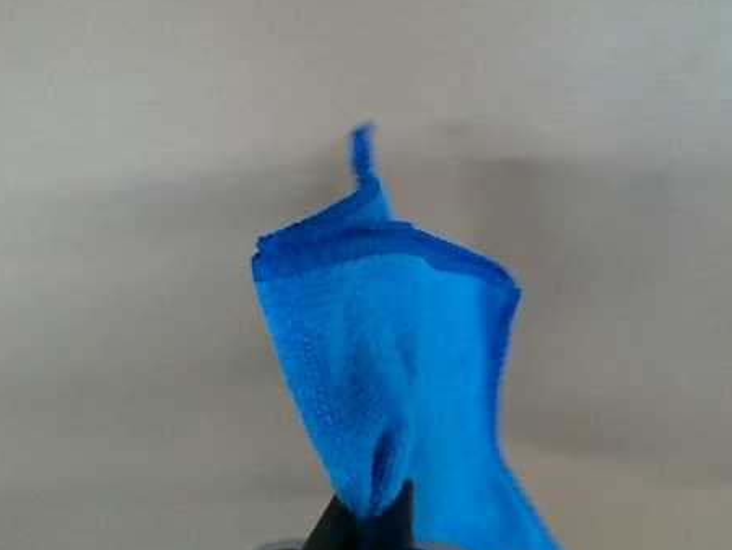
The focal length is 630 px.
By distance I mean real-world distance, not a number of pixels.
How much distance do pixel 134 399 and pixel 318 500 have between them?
0.390 feet

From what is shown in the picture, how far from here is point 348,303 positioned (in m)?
0.143

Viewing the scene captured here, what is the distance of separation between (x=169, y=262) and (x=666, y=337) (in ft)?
0.835

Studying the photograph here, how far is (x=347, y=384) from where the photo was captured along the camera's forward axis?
0.143m

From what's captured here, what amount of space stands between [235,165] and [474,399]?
0.206 meters

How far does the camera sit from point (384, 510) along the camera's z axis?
137 millimetres

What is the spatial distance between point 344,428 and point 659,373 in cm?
21.2

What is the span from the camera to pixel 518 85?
282 mm

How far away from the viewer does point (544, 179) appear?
0.288 metres

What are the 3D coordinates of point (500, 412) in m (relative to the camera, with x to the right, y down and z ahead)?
(0.068, 0.070, 0.316)

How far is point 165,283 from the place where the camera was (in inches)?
13.56

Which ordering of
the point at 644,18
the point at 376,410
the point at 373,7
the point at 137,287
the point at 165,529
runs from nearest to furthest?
the point at 376,410 → the point at 644,18 → the point at 373,7 → the point at 137,287 → the point at 165,529

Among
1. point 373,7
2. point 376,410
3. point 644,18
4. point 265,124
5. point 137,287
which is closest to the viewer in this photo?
point 376,410

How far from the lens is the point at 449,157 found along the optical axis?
11.65 inches

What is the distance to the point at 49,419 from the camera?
0.382m

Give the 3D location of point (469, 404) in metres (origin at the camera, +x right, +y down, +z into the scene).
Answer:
(0.026, 0.033, 0.159)

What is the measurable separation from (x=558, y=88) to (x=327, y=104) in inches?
4.25

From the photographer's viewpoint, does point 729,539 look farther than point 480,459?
Yes

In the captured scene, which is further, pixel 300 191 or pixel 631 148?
pixel 300 191

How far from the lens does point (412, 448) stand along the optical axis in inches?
5.87

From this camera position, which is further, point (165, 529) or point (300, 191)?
point (165, 529)

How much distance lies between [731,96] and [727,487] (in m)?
0.188

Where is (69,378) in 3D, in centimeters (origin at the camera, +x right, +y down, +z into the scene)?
(-17.0, 5.9, 37.3)
